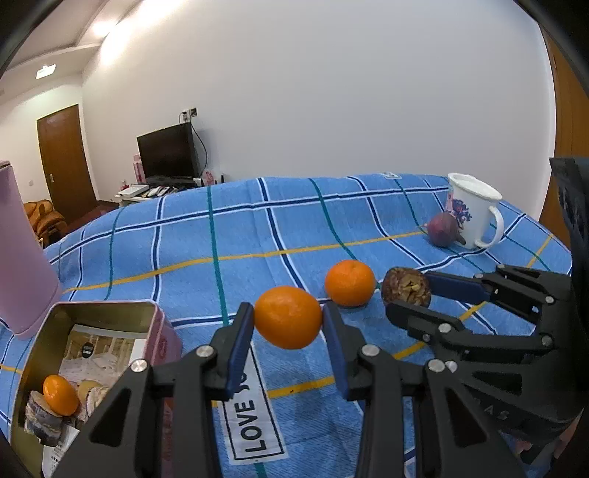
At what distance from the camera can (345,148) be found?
44.33 inches

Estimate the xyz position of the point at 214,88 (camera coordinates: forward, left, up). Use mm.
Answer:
(1198, 517, 1138)

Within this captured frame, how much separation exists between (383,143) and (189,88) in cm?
145.1

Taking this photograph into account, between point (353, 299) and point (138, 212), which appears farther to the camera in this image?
point (138, 212)

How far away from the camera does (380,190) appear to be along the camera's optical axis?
0.33 meters

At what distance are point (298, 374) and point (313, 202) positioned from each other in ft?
0.75

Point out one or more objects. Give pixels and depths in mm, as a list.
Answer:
- open tin (103, 307): 142 mm
- blue checked cloth (258, 235): 277 mm
- white mug (473, 215): 237 mm

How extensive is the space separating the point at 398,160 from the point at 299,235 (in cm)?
104.9

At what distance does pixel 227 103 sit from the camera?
1.24 metres

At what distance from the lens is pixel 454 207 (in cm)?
26.2

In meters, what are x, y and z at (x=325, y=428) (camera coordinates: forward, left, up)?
(0.108, -0.023, -0.112)

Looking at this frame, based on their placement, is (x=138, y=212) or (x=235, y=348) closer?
(x=235, y=348)

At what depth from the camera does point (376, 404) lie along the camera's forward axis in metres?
0.05

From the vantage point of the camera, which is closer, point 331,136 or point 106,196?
point 331,136

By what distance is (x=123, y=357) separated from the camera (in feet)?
0.47

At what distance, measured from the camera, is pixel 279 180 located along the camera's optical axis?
0.32 metres

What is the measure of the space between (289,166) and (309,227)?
114.8 centimetres

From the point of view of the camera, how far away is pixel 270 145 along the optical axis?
4.258 feet
